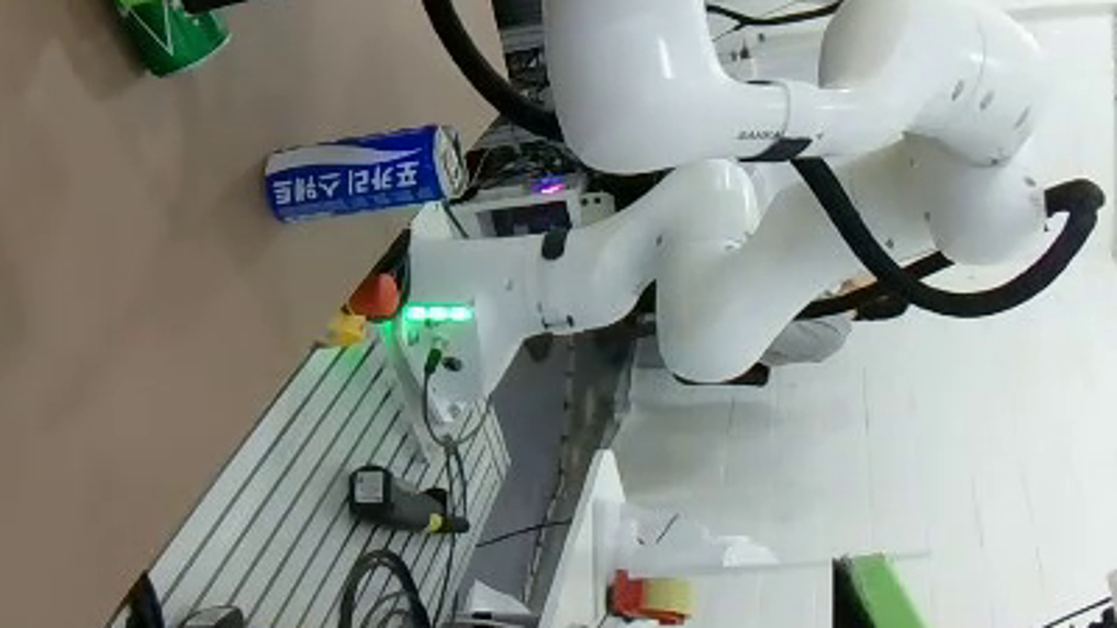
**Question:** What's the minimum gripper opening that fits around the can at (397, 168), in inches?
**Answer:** 1.9 inches

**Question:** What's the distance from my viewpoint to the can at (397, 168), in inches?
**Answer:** 25.9 inches

